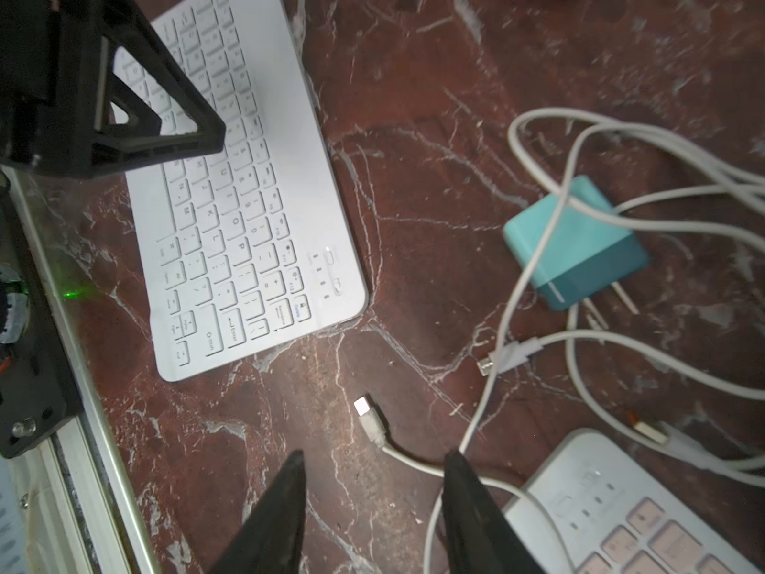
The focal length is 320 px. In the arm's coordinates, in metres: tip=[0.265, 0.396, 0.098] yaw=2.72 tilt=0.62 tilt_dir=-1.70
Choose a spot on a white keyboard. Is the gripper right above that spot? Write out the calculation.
White keyboard: pixel (245, 209)
Going straight down, the gripper lands at: (404, 400)
Offset right in the picture ≈ -0.102 m
Offset up in the picture ≈ 0.108 m
Picture right, in the arm's axes = (cos(yaw), sin(yaw)) = (cos(2.72), sin(2.72)) = (-0.912, 0.409)
Picture up, in the arm's axes = (-sin(yaw), cos(yaw)) = (-0.409, -0.912)
Move = offset right × picture right + offset up × picture up = -0.102 × (-0.912, 0.409) + 0.108 × (-0.409, -0.912) = (0.049, -0.140) m
Goal = tip + move = (0.265, 0.396) + (0.049, -0.140) = (0.314, 0.256) m
Distance to move = √(0.049² + (-0.140)²) = 0.148 m
Lined up (within 0.02 m)? 0.148 ≥ 0.02, so no
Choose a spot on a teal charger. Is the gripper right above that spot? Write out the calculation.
Teal charger: pixel (572, 242)
Going straight down, the gripper lands at: (404, 400)
Offset right in the picture ≈ 0.077 m
Offset up in the picture ≈ 0.073 m
Picture right, in the arm's axes = (cos(yaw), sin(yaw)) = (cos(2.72), sin(2.72)) = (-0.912, 0.409)
Picture up, in the arm's axes = (-sin(yaw), cos(yaw)) = (-0.409, -0.912)
Move = offset right × picture right + offset up × picture up = 0.077 × (-0.912, 0.409) + 0.073 × (-0.409, -0.912) = (-0.100, -0.035) m
Goal = tip + move = (0.265, 0.396) + (-0.100, -0.035) = (0.165, 0.361) m
Distance to move = √((-0.100)² + (-0.035)²) = 0.106 m
Lined up (within 0.02 m)? 0.106 ≥ 0.02, so no
